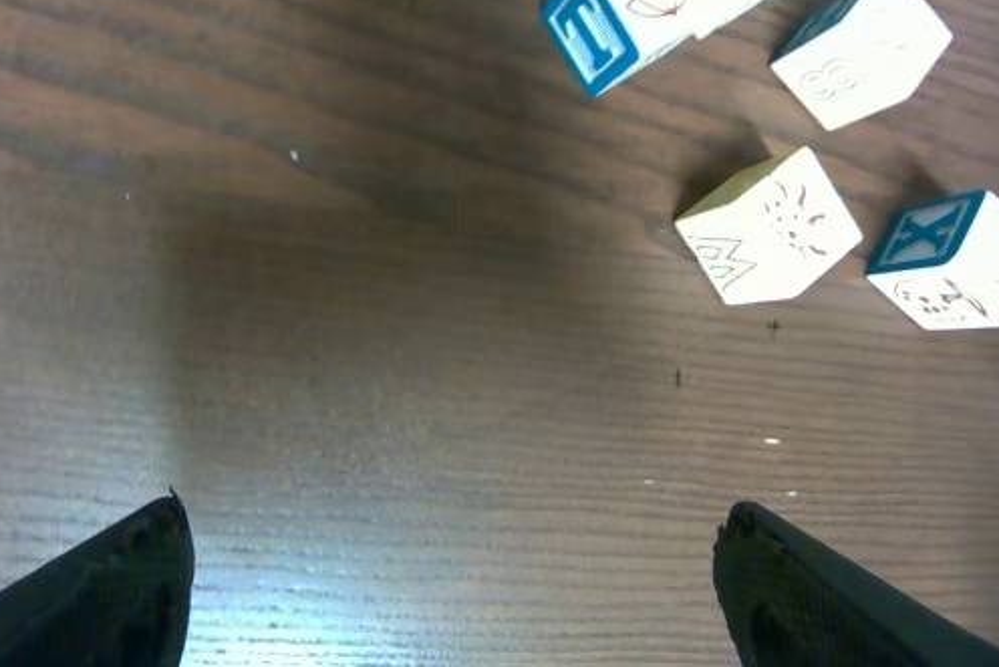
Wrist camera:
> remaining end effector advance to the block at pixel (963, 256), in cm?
10.5 cm ahead.
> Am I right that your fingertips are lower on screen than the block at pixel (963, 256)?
Yes.
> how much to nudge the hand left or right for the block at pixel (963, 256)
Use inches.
5.8 in right, approximately.
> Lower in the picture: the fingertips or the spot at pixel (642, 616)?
The spot at pixel (642, 616) is lower in the picture.
